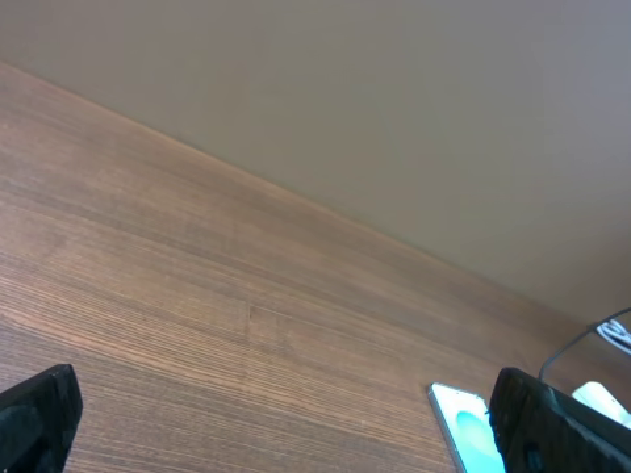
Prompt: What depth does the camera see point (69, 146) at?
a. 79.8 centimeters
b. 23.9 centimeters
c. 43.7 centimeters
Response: c. 43.7 centimeters

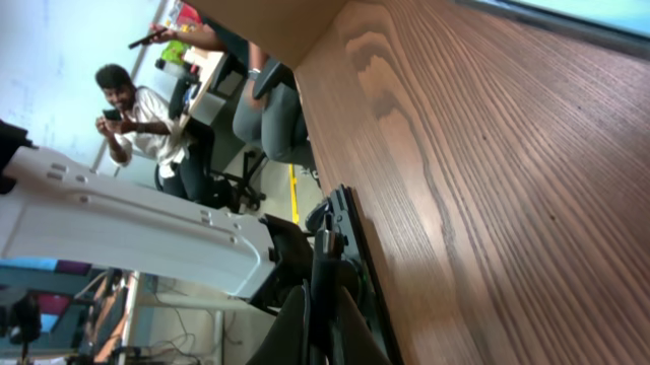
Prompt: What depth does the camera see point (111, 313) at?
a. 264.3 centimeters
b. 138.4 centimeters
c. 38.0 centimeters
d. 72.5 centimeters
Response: b. 138.4 centimeters

